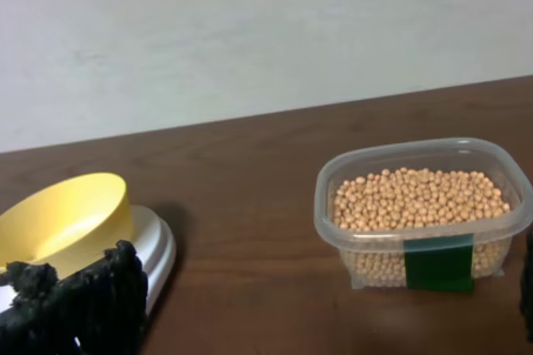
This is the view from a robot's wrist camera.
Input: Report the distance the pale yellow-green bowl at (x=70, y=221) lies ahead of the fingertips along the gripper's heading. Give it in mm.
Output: About 230 mm
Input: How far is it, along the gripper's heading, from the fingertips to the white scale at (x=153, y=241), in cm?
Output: About 20.5 cm
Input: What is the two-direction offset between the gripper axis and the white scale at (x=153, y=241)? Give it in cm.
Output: Left 15.7 cm / down 15.7 cm
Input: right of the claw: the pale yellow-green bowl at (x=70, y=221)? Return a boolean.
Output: False
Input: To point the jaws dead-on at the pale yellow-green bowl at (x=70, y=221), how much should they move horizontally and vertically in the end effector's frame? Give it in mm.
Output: Left 249 mm / down 153 mm
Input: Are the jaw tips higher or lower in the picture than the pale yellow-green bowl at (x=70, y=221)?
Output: Lower
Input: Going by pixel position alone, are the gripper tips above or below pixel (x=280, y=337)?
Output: Above
